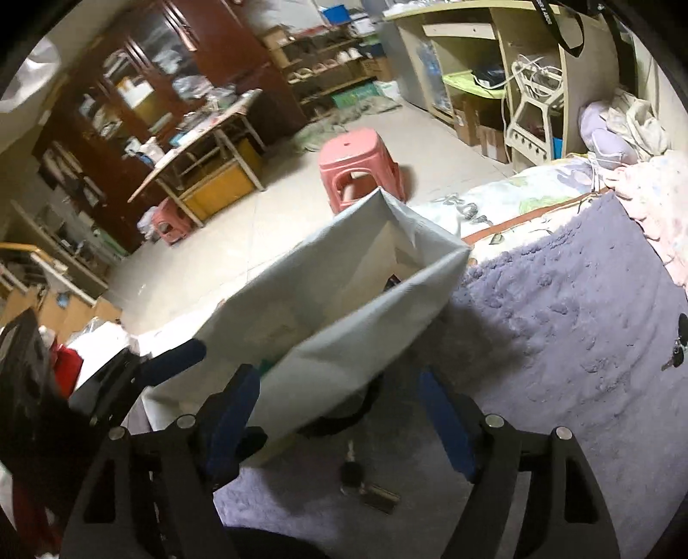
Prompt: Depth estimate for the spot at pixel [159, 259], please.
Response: 170.8 cm

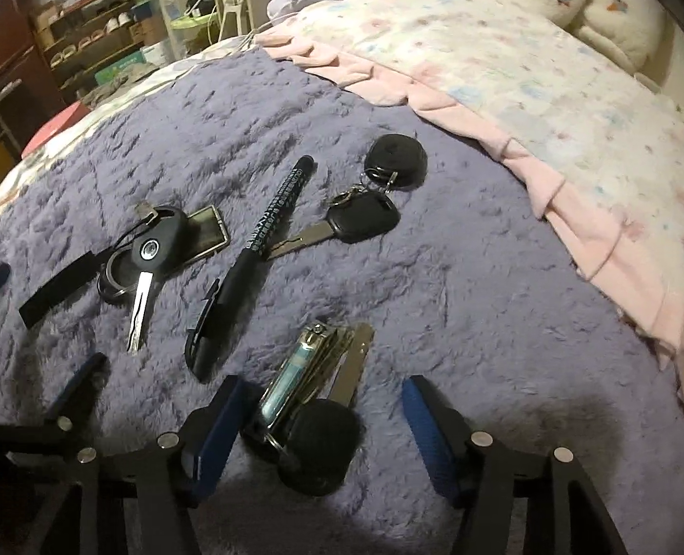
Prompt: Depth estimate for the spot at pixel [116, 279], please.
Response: 12.6 cm

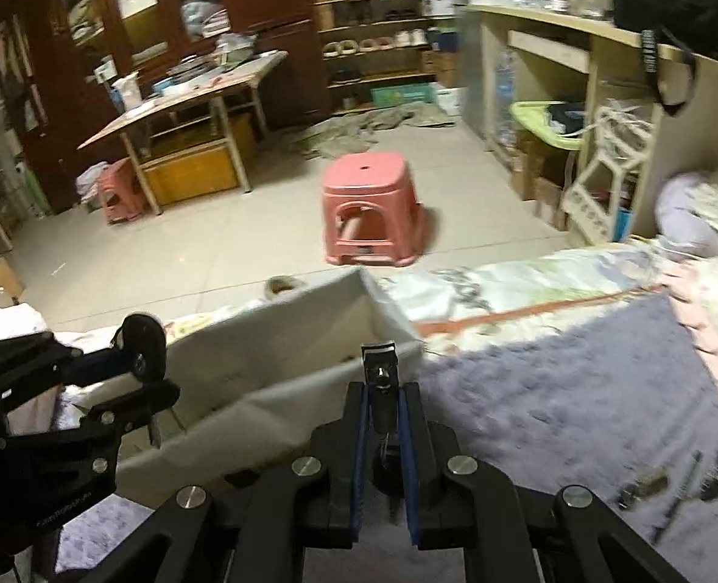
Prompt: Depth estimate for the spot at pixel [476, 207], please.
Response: 125.9 cm

